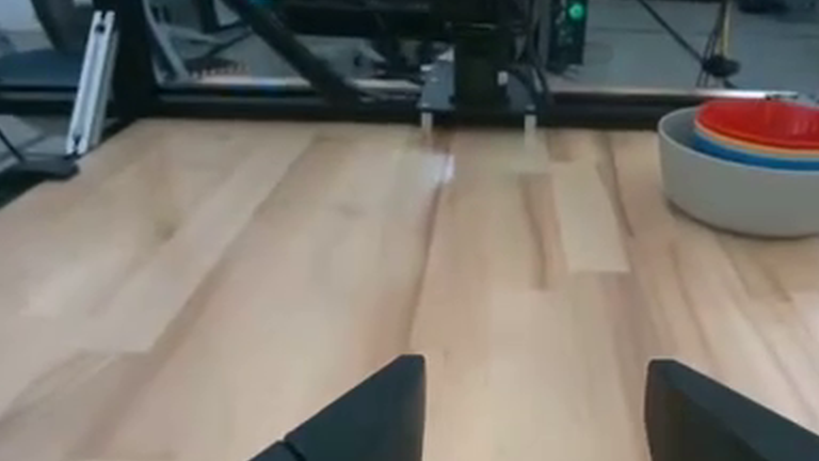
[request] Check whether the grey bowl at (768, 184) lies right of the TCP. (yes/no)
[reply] Yes
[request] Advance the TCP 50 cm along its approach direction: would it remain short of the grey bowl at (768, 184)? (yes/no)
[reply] No
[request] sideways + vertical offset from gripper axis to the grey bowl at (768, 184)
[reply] 18.5 cm right, then 6.1 cm down
